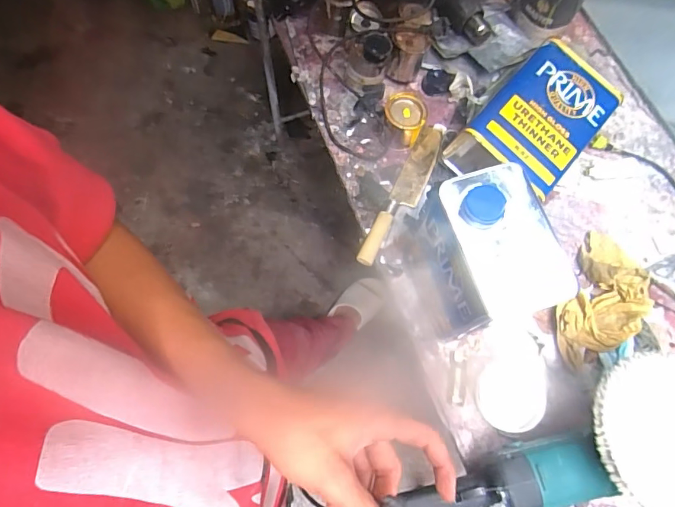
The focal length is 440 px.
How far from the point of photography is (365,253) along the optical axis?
0.707 metres

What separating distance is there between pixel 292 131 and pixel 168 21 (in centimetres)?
76.8

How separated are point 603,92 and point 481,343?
17.87 inches

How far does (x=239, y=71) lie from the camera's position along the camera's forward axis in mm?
1738

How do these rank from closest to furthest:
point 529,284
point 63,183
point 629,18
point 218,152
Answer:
point 63,183 → point 529,284 → point 629,18 → point 218,152

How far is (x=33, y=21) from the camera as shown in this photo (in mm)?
1757

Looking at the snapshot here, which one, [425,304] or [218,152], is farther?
[218,152]

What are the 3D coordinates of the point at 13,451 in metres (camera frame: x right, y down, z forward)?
(-0.146, 0.089, 0.198)

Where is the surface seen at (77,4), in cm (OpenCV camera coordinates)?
(-99.2, -94.9, 166.8)

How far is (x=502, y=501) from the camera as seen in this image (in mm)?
545

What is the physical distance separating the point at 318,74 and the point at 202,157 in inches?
35.59

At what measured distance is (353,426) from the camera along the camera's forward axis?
11.29 inches

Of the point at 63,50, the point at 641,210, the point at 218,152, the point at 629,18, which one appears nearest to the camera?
the point at 641,210

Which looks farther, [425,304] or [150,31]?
[150,31]

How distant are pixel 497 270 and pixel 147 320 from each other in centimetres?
54.6

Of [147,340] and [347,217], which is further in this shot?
[347,217]

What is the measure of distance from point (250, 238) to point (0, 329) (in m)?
1.291

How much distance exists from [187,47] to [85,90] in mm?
444

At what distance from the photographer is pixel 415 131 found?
78.1 centimetres

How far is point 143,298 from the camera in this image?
0.311 metres

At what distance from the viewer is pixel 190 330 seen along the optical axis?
1.010 feet

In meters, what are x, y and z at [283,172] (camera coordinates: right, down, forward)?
(-0.191, -0.289, 1.562)

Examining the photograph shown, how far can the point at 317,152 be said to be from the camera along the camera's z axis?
158.9 cm
